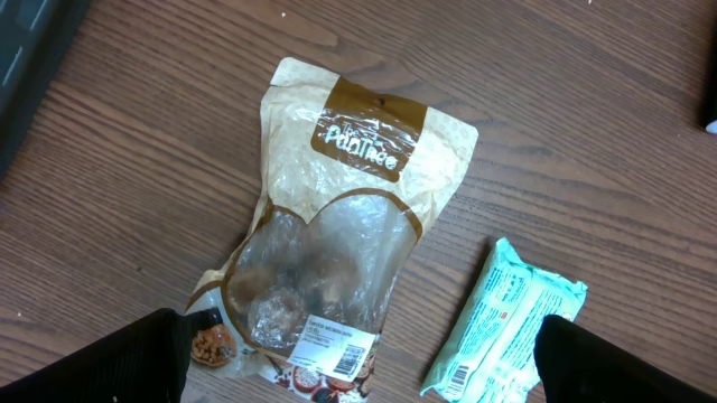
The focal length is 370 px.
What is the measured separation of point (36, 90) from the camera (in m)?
0.246

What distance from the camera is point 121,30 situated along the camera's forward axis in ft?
0.853

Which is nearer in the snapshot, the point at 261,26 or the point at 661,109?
the point at 261,26

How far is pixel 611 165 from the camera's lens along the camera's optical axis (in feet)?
0.944

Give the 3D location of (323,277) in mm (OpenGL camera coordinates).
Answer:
(-24, -49, -238)

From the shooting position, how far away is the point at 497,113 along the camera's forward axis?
0.921 ft

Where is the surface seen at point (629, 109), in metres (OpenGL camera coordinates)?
(0.215, 0.075, -0.288)

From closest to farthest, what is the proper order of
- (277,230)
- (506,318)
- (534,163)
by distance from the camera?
(277,230) → (506,318) → (534,163)

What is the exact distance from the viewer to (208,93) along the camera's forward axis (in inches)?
10.43

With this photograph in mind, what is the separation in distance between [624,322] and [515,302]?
4.40 inches

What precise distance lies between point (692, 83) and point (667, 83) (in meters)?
0.022

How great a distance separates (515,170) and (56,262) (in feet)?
1.137

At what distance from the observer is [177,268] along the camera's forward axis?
26.4cm

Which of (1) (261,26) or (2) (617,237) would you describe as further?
(2) (617,237)

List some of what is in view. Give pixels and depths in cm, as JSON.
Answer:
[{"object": "white sticker", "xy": [335, 353], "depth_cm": 23.7}, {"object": "snack pouch", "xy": [335, 224], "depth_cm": 24.6}, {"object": "mint-green packet", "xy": [505, 325], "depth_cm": 25.7}]

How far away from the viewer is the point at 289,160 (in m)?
0.240

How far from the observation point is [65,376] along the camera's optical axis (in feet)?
0.198

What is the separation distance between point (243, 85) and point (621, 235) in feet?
1.038
